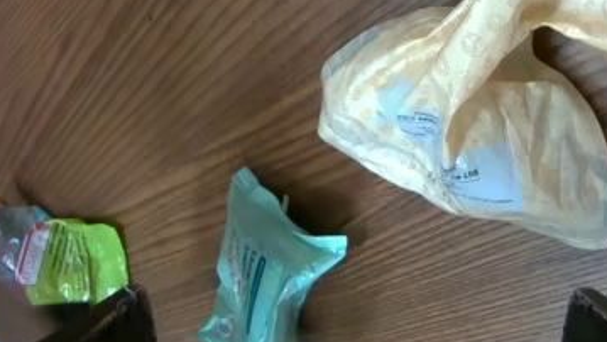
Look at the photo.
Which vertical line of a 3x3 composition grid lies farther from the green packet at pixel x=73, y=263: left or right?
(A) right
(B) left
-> A
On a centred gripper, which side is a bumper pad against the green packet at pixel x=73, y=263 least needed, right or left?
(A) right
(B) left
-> A
